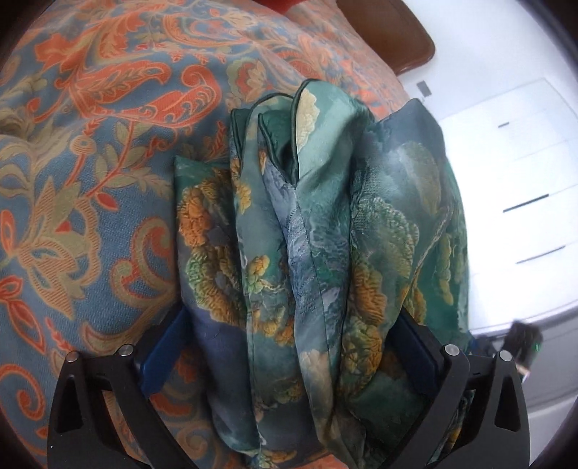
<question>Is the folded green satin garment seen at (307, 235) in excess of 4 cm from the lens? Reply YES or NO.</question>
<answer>YES</answer>
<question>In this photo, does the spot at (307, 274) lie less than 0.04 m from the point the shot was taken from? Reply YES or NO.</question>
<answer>NO</answer>
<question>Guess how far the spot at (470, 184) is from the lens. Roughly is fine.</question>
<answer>approx. 126 cm</answer>
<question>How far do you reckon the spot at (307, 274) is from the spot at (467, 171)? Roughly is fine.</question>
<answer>approx. 198 cm</answer>
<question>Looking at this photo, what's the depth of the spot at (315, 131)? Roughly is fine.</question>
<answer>approx. 8 cm</answer>
